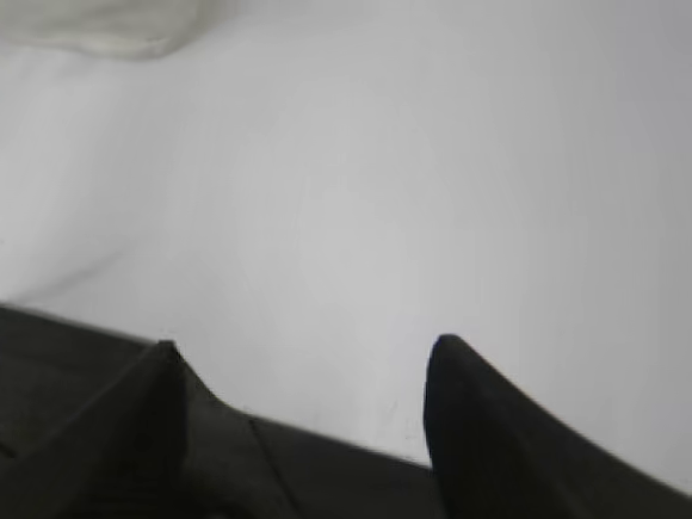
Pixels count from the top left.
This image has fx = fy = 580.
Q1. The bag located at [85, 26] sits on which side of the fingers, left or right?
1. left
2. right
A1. 1.

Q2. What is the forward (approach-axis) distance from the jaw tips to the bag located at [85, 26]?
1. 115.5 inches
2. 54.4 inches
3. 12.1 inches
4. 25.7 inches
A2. 3.

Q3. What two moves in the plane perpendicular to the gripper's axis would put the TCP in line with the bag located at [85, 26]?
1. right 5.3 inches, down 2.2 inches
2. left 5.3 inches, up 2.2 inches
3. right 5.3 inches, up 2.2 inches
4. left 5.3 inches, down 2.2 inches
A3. 2.

